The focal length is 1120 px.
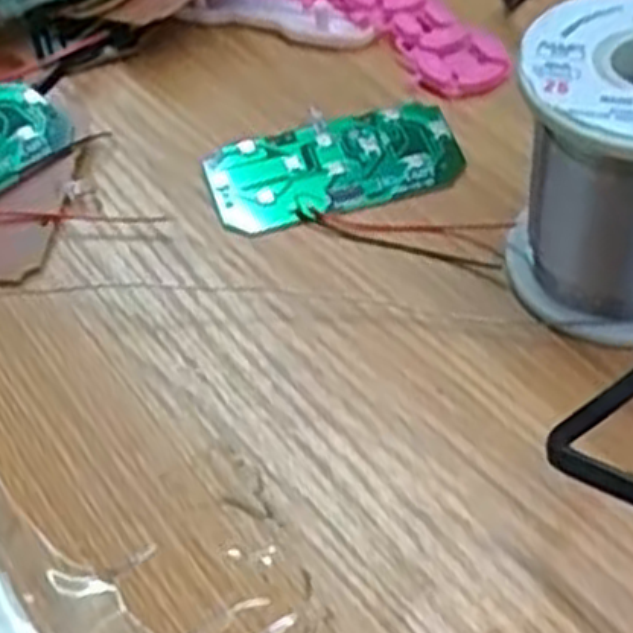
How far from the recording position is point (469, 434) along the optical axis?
0.27 m

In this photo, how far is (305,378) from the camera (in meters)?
0.28

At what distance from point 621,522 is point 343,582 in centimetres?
6.3

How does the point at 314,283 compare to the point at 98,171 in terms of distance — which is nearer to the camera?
the point at 314,283

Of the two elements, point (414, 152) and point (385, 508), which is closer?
point (385, 508)

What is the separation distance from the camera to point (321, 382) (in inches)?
11.11

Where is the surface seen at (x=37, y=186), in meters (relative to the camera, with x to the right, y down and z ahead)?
(-0.083, -0.038, 0.338)

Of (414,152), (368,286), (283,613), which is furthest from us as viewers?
(414,152)

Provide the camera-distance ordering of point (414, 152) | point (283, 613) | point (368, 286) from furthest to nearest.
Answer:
point (414, 152)
point (368, 286)
point (283, 613)

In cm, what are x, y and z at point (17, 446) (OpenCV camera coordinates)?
(-7.3, 3.2, 27.6)

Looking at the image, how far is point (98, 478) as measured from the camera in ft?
0.87

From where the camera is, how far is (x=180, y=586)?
0.24m

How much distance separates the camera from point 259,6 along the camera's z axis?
0.40 m

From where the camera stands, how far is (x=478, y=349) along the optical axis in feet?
0.93

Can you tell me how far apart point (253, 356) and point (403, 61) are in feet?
0.43

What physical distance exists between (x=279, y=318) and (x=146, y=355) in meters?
0.04

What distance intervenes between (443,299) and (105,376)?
91 mm

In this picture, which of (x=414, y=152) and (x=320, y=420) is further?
(x=414, y=152)

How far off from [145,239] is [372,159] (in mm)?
71

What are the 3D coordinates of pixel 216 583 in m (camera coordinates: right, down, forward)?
(-0.022, 0.059, 0.243)

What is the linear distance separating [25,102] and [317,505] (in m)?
0.18

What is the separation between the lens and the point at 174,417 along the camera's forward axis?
0.28m

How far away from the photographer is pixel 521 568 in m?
0.24
